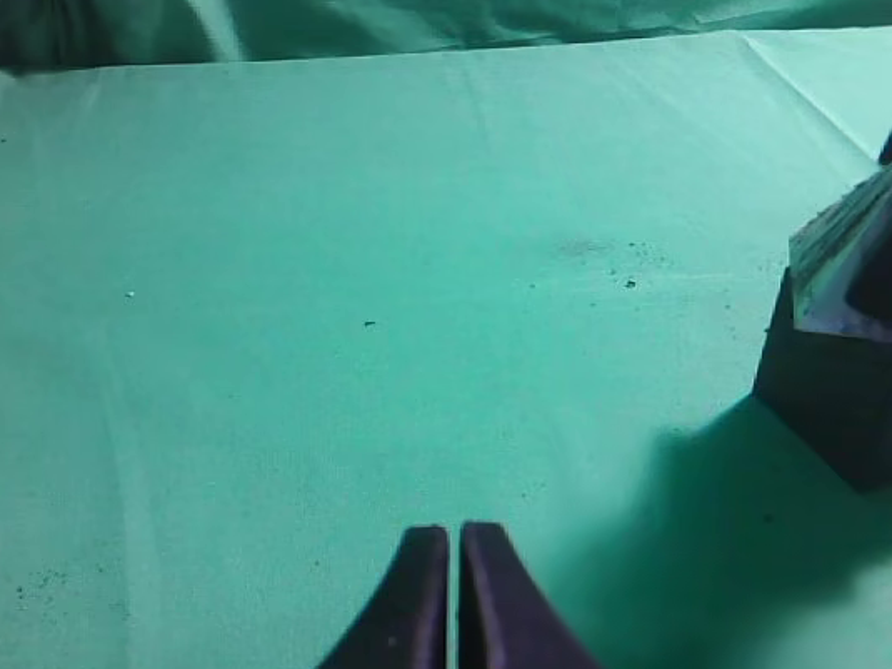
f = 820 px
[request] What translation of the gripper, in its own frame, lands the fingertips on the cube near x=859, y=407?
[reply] 13.4 centimetres to the right, 3.6 centimetres down, 15.0 centimetres forward
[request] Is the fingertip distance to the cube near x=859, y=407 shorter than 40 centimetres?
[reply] yes
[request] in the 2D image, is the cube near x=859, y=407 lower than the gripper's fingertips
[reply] no
